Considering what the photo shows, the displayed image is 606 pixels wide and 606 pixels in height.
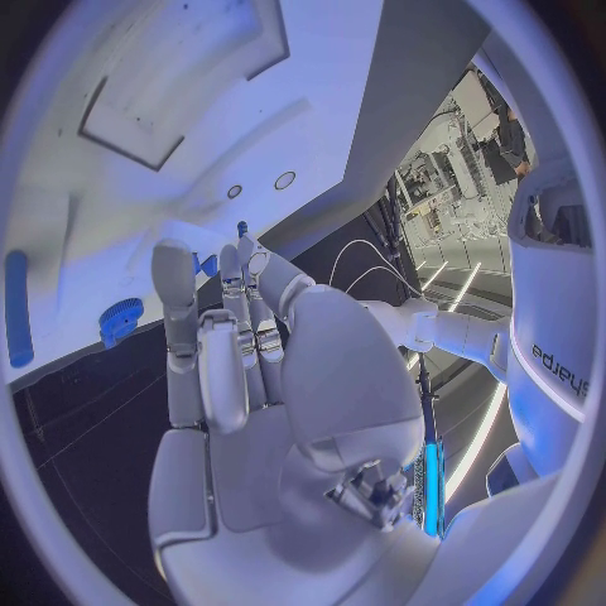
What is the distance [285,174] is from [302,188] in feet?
0.161

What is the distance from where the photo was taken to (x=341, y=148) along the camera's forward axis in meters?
0.147

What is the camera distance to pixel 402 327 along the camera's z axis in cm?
35.6

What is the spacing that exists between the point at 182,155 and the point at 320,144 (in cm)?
11.2

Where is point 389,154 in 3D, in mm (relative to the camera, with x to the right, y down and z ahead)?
(151, -193, 215)

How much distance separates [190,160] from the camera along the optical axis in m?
0.073

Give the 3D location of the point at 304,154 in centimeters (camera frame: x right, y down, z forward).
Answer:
(0.7, -10.4, 12.9)

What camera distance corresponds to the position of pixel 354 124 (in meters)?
0.118

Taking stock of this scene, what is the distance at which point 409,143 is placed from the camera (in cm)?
20.1

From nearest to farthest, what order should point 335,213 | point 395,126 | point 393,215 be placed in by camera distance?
point 395,126 → point 335,213 → point 393,215

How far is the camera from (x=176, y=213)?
0.101 m

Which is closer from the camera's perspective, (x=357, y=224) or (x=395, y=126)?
(x=395, y=126)

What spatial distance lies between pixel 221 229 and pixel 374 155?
222 millimetres

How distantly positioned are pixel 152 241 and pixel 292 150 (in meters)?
0.127

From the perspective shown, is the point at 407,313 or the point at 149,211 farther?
the point at 407,313

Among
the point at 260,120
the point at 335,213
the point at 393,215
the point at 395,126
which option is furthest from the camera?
the point at 393,215

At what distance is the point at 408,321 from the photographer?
368 mm

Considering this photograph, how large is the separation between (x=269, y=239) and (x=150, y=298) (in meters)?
0.204

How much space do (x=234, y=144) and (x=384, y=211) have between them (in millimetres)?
719

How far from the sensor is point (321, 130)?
110 mm

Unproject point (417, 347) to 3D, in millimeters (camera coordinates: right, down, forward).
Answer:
(316, 96, 378)

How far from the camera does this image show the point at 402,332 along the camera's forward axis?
13.97 inches

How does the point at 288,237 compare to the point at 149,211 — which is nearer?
the point at 149,211
